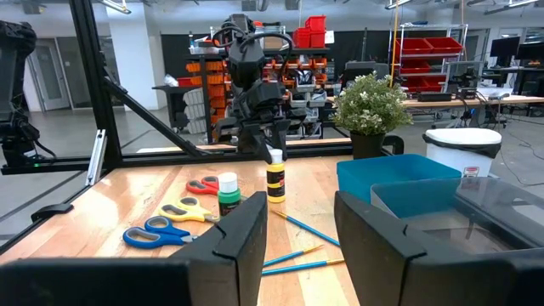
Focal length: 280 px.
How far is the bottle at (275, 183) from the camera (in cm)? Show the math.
Real size ≈ 10.0 cm
Edge pixels: (274, 149), (276, 202)
Size in pixels = √((276 − 274)² + (202 − 149)²) = 53 px
Depth = focal length × real size ÷ size in pixels = 280 × 10.0 ÷ 53 = 52.8 cm
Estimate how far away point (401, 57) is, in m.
3.794
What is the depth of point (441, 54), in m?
3.793
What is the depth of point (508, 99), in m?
2.371
